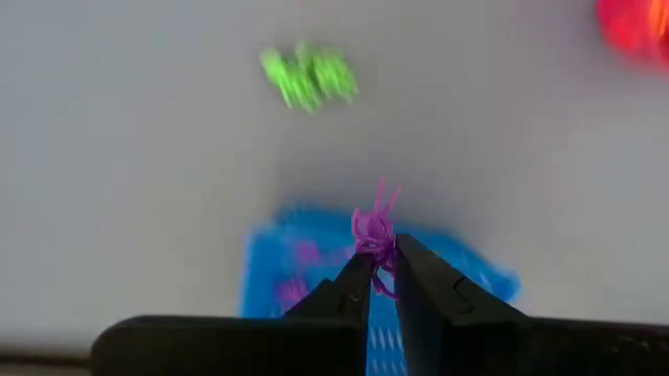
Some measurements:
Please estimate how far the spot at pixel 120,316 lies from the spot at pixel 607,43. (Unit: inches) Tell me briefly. ~15.4 inches
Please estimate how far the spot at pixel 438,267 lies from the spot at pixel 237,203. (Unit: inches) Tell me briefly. ~7.1 inches
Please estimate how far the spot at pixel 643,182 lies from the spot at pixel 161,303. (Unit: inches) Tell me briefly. ~14.4 inches
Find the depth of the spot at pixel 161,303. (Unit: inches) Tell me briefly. About 10.5 inches.
